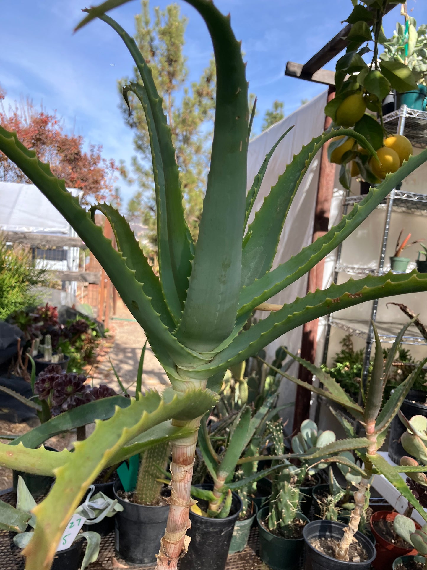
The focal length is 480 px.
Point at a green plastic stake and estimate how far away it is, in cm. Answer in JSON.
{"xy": [128, 473], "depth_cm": 100.9}
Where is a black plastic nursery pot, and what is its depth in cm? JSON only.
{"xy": [138, 529], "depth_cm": 96.0}
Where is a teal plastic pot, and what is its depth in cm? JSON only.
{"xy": [242, 532], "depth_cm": 103.8}
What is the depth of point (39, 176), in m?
0.435
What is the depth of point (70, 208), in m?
0.446
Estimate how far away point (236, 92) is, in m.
0.405
